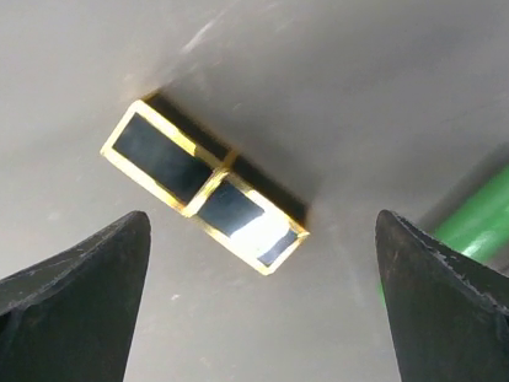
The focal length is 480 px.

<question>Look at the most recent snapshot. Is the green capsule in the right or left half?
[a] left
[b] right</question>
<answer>b</answer>
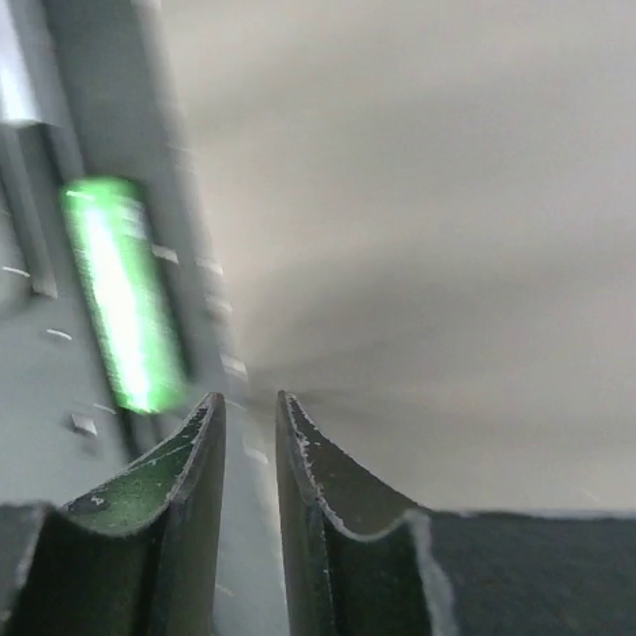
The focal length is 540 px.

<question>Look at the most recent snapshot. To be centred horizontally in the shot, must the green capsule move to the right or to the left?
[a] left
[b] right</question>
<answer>b</answer>
